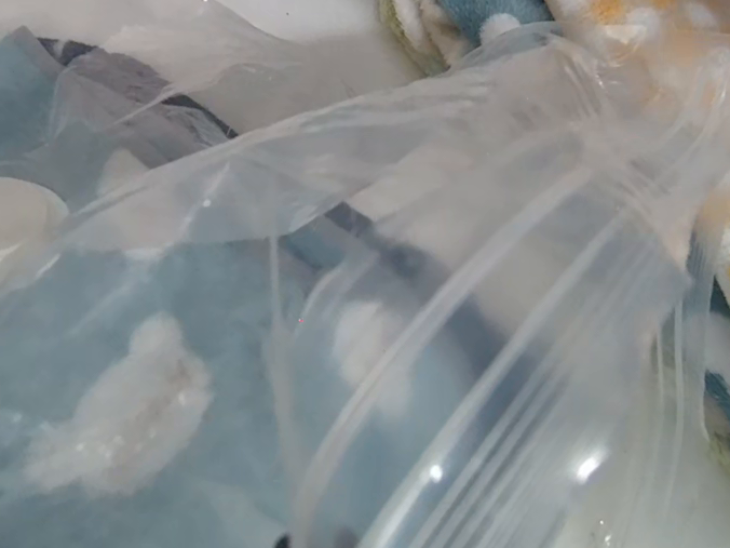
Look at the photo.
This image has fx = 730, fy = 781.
Q: how far apart the surface at <61, 458> and the surface at <8, 146>
[A] 6.9 cm [B] 14.2 cm
A: B
Q: Give the depth of the surface at <65, 496> relative to the camera.
[A] 14.3 cm [B] 27.6 cm
A: B
Q: how far is the surface at <302, 0> from the surface at <65, 496> in real life
[A] 49.3 cm [B] 31.1 cm
A: B
Q: what is distance of the surface at <8, 146> to the camera
[A] 9.0 cm [B] 17.2 cm [C] 33.1 cm [D] 4.7 cm
A: C
